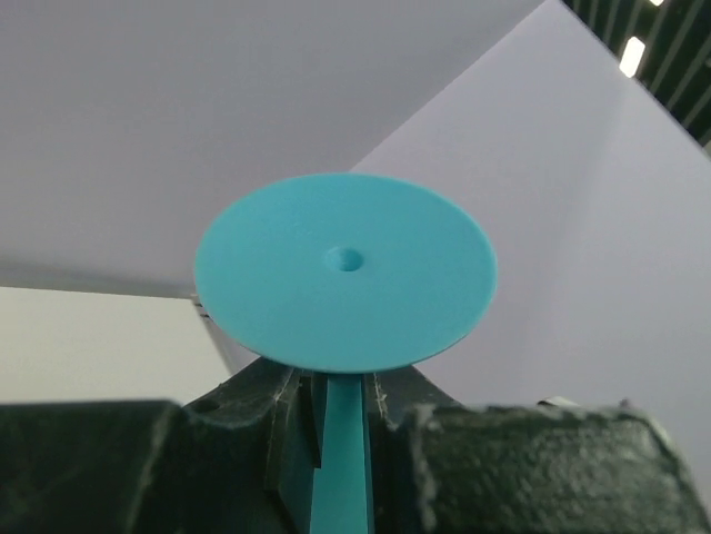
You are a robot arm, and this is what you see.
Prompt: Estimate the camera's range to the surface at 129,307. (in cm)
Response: I'd estimate 77.0 cm.

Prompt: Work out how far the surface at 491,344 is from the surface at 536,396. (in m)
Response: Just about 0.116 m.

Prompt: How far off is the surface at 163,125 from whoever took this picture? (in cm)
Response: Its depth is about 57.0 cm.

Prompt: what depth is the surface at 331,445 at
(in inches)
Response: Approximately 4.4 in.

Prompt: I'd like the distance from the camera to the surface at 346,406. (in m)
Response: That's 0.113 m.

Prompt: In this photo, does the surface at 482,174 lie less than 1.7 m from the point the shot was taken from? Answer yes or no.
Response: yes

